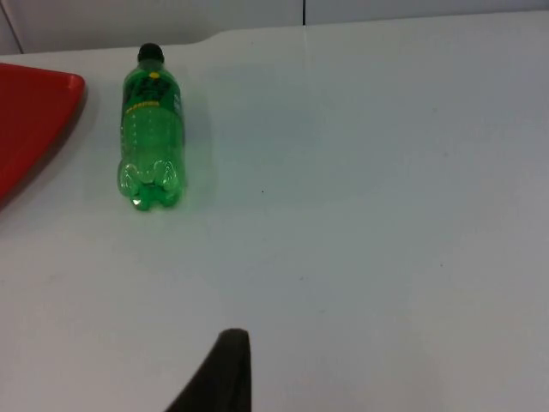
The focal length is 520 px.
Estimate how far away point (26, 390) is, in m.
0.403
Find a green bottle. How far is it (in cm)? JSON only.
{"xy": [151, 172], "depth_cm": 48.9}
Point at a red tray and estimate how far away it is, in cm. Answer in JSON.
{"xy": [39, 99], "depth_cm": 63.4}
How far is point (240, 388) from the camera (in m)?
0.088
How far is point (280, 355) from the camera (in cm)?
41.2
